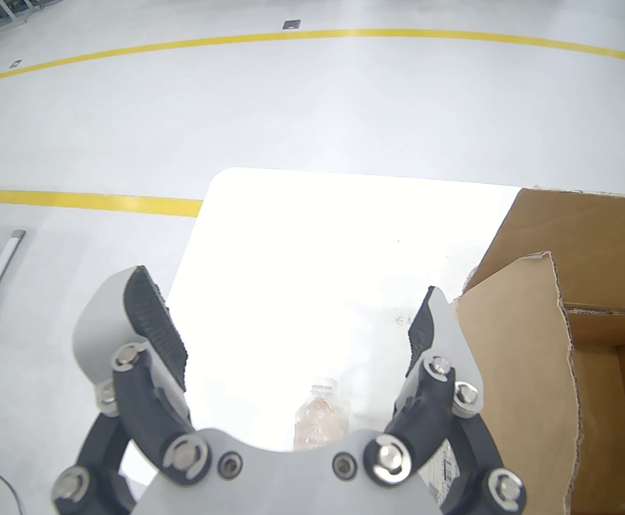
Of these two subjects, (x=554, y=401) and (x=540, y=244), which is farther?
(x=540, y=244)

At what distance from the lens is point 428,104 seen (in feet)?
4.832

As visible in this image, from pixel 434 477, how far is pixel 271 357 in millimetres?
256

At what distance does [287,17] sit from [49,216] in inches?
80.68

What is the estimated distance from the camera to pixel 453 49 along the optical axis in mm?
1655

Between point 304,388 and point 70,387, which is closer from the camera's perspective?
point 304,388

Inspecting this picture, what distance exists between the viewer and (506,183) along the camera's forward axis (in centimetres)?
124.7

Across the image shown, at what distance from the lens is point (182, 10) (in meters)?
2.144

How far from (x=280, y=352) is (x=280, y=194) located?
30.4cm

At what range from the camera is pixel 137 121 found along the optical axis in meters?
1.603

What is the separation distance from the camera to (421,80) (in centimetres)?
155.3

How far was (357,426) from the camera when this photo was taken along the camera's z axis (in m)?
0.367

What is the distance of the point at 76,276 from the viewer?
1183mm

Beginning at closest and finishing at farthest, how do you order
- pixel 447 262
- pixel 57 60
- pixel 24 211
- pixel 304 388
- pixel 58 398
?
pixel 304 388 → pixel 447 262 → pixel 58 398 → pixel 24 211 → pixel 57 60

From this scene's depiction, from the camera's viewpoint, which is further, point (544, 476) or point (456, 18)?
point (456, 18)

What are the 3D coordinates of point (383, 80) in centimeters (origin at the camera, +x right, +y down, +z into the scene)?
(39.6, -99.0, 157.0)

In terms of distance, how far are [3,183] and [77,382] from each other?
1.550 meters

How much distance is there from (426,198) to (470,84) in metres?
1.456

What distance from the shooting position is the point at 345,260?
0.476m

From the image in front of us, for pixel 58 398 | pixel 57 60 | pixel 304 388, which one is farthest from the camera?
pixel 57 60

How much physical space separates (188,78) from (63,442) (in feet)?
6.869

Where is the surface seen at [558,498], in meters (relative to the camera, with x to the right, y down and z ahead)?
(0.127, 0.122, 0.122)

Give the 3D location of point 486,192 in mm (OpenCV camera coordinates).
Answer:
(317, -119, 516)
